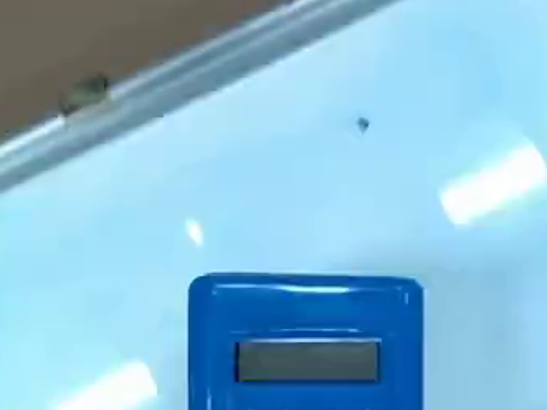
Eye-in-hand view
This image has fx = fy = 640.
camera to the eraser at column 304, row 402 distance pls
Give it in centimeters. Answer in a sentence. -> The range from the camera to the eraser at column 304, row 402 is 13.0 centimeters.
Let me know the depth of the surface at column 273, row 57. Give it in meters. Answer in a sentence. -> Relative to the camera, the surface at column 273, row 57 sits at a depth of 0.218 meters.
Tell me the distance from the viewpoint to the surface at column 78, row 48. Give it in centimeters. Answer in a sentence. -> The estimated depth of the surface at column 78, row 48 from the camera is 24.2 centimeters.
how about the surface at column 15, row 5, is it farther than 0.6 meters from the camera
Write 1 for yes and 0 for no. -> 0
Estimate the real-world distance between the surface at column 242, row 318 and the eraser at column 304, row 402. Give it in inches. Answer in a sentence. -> The Euclidean distance from the surface at column 242, row 318 to the eraser at column 304, row 402 measures 0.9 inches.
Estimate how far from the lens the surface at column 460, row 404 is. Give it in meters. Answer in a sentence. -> The surface at column 460, row 404 is at a depth of 0.186 meters.
